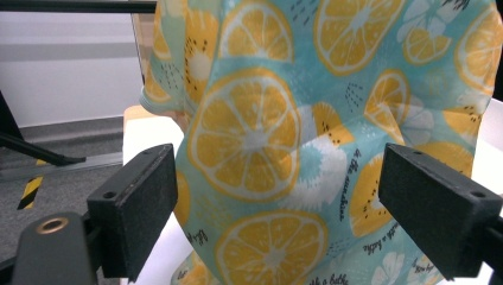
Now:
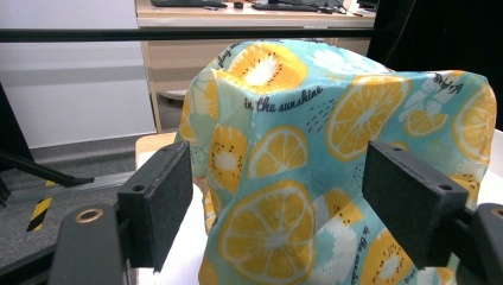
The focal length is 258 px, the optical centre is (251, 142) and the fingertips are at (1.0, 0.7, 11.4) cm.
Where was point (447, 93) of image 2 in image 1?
[452, 8]
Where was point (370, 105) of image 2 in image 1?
[366, 2]
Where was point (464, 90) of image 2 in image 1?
[470, 7]
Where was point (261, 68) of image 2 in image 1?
out of view
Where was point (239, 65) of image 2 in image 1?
out of view
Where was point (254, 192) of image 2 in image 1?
[226, 74]
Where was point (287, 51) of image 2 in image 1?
out of view
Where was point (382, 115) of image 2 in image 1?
[379, 25]
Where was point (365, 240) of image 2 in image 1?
[357, 163]
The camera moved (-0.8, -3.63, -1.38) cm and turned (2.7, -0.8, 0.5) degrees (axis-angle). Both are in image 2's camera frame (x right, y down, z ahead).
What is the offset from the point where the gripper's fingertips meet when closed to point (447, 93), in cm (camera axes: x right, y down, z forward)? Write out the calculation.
Match in image 1: (452, 8)
Lens distortion: small
Corrected for the turn = (452, 8) rotated by (-2.7, 0.8, -0.5) degrees = (452, 20)
Shift in y = 20 - 93 = -73 px
Pixels from centre = 20 - 142 = -122 px
Depth = (focal length * move down - pixels from centre * move ahead) / shift = (258 * (-3.63) - (-122) * (-1.38)) / (-73) = (-936.54 - 168.36) / (-73) = -1104.9 / (-73) = 15.1 cm
Right of the camera = (x - centre x) * depth / focal length = (447 - 251) * 15.1 / 258 = 11.5 cm
Down from the camera = (y - centre y) * depth / focal length = (93 - 142) * 15.1 / 258 = -2.9 cm
From the fingertips = (right, down, depth) - fingertips = (11.5, -2.9, 15.1) - (1.0, 0.7, 11.4) = (10.5, -3.6, 3.7) cm
Between the fingers? no
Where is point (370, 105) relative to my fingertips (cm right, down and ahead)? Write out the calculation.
Match in image 1: (366, 2)
Lens distortion: small
Corrected for the turn = (366, 2) rotated by (-2.7, 0.8, -0.5) degrees = (366, 16)
Shift in y = 16 - 105 = -89 px
Pixels from centre = 16 - 142 = -126 px
Depth = (focal length * move down - pixels from centre * move ahead) / shift = (258 * (-3.63) - (-126) * (-1.38)) / (-89) = (-936.54 - 173.88) / (-89) = -1110.42 / (-89) = 12.5 cm
Right of the camera = (x - centre x) * depth / focal length = (370 - 251) * 12.5 / 258 = 5.8 cm
Down from the camera = (y - centre y) * depth / focal length = (105 - 142) * 12.5 / 258 = -1.8 cm
From the fingertips = (right, down, depth) - fingertips = (5.8, -1.8, 12.5) - (1.0, 0.7, 11.4) = (4.8, -2.5, 1.1) cm
Between the fingers? no
